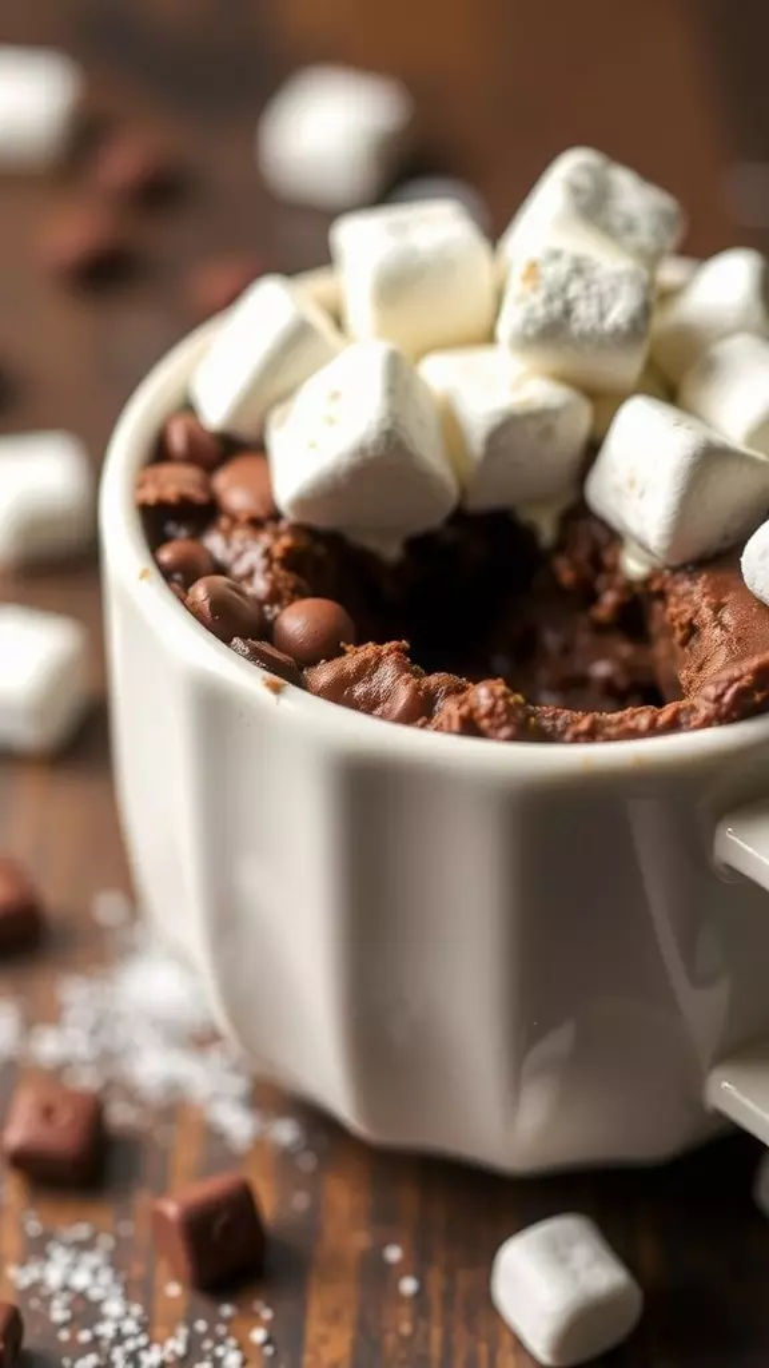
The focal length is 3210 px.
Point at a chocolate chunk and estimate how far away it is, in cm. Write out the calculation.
Location: (211, 1232)
Endpoints: (160, 1197), (262, 1269)
Apparent span = √((262 − 160)² + (1269 − 1197)²) = 125 px
True span ≈ 1.4 cm
Distance = focal length × true span ÷ apparent span = 3210 × 1.4 ÷ 125 = 36.0 cm
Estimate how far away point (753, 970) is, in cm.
34.6
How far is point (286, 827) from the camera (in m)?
0.34
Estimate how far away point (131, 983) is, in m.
0.40
